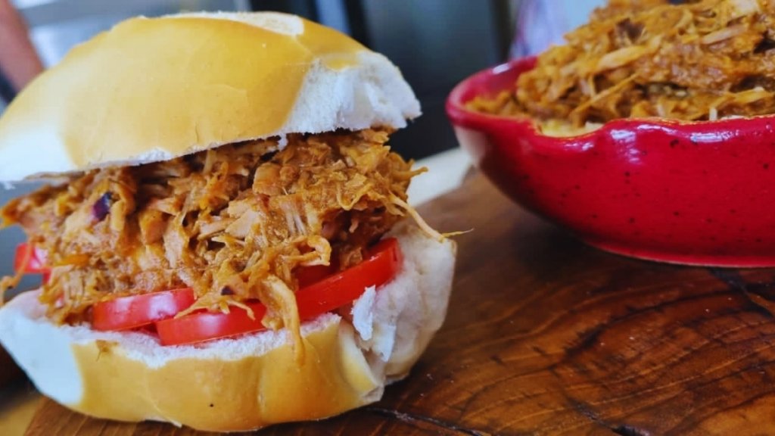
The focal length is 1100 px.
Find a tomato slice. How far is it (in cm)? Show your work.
Location: (304, 301)
Edges: (160, 341), (402, 261)
Span in the image = √((402 - 160)² + (341 - 261)²) = 255 px
Actual span ≈ 5.8 cm
Distance = focal length × actual span / span in the image = 1100 × 5.8 / 255 = 25.0 cm
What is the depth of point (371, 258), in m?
0.258
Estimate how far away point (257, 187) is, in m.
0.253
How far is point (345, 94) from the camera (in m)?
0.259
